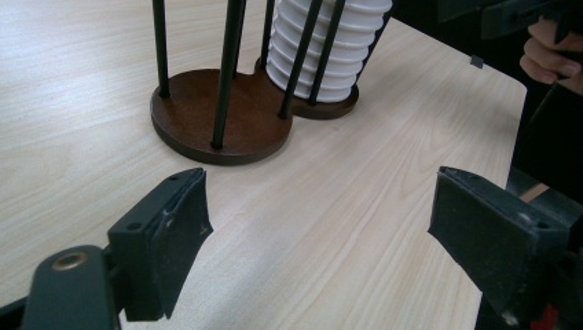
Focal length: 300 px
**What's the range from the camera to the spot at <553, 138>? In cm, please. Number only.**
120.6

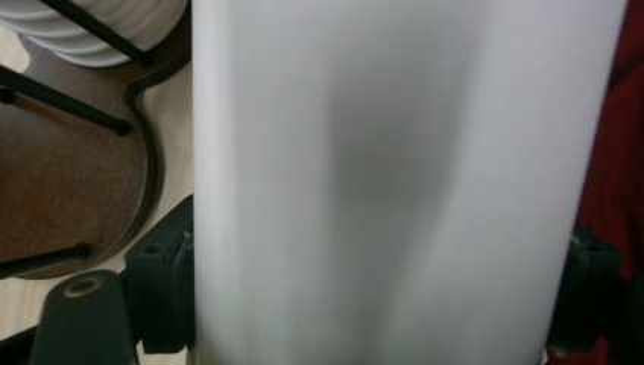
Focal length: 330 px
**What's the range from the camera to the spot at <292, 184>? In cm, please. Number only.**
5.0

